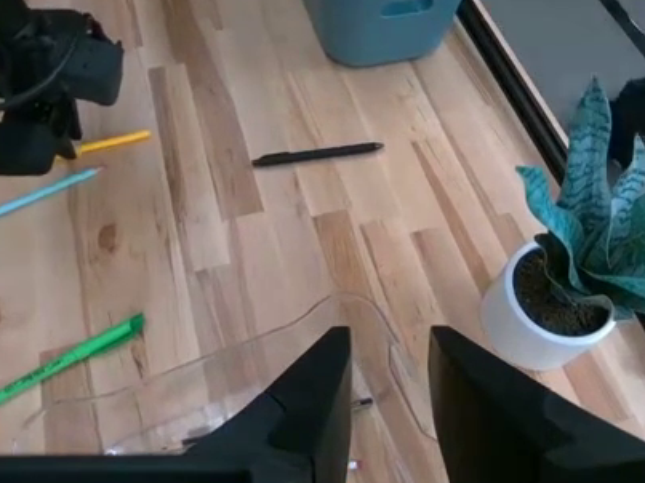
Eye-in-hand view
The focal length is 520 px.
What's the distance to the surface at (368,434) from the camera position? I'd say 43.0 centimetres.
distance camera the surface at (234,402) Looks like 44.0 centimetres.
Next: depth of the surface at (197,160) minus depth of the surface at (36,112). By about 12.4 centimetres.
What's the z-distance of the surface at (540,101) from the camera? The surface at (540,101) sits about 61.0 centimetres away.
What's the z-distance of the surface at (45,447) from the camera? The camera is 41.8 centimetres from the surface at (45,447).
